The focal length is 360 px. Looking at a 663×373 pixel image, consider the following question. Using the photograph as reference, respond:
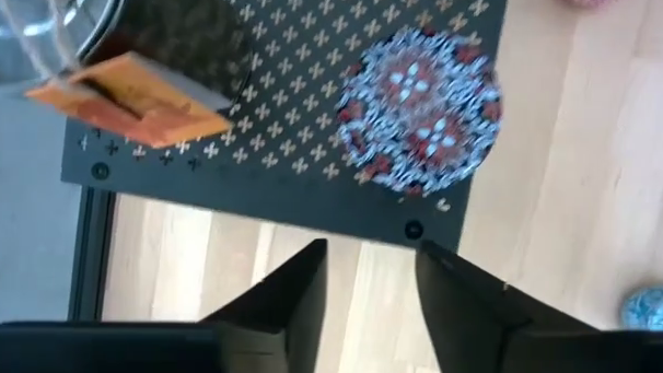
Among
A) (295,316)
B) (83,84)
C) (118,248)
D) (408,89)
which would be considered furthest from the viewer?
(118,248)

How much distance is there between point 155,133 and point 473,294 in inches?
4.43

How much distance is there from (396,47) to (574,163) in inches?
9.40

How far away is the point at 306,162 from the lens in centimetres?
18.0

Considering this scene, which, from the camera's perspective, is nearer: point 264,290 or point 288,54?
point 264,290

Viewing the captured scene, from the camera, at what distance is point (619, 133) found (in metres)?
0.283

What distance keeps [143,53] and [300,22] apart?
9.0 centimetres

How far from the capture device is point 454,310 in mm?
77

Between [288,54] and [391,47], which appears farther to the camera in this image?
[288,54]

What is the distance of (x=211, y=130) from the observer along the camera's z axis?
5.34 inches

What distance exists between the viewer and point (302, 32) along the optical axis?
17.9 cm

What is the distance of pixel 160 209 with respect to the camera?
337 mm

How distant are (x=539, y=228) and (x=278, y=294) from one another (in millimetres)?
294

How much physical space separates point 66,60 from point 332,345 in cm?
29.8

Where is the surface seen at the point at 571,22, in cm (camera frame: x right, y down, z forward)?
(19.6, -13.4, 28.5)

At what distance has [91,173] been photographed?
19.5 cm

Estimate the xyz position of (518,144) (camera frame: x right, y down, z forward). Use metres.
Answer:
(0.157, -0.035, 0.294)

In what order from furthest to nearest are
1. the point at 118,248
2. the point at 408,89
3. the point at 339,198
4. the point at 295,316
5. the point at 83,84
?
the point at 118,248, the point at 339,198, the point at 408,89, the point at 83,84, the point at 295,316

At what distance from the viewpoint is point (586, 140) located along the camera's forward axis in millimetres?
287

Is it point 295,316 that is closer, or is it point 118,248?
point 295,316

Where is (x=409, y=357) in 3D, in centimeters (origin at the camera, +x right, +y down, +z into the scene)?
(7.0, 15.4, 31.3)

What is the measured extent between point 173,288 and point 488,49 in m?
0.328

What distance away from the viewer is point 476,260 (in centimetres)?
30.2
